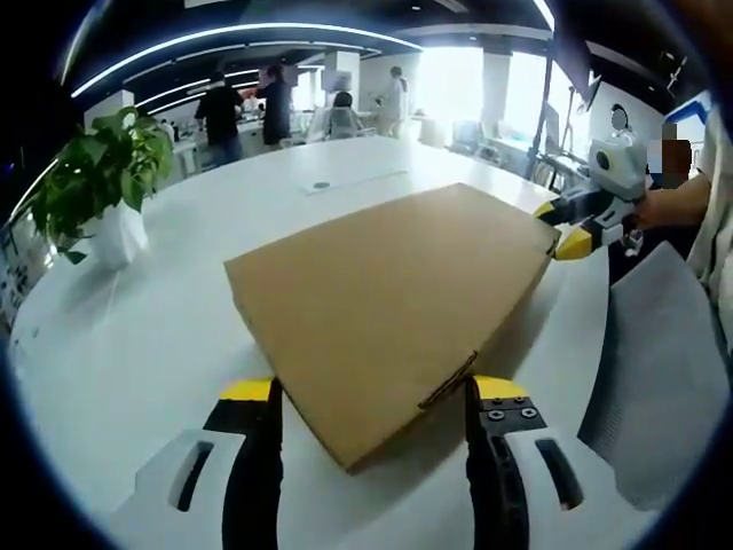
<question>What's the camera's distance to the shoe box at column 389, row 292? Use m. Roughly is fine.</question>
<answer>0.13 m</answer>
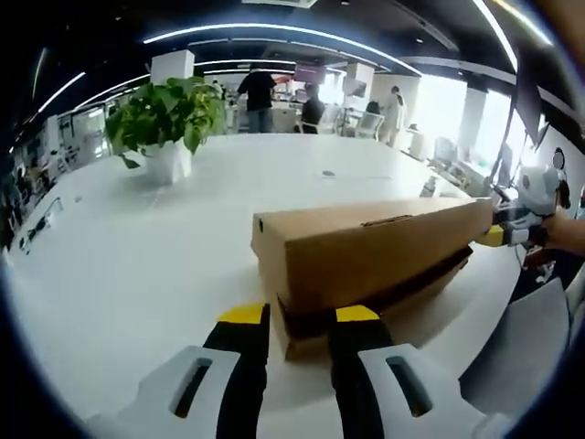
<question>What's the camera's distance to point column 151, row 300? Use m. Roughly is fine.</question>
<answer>0.19 m</answer>
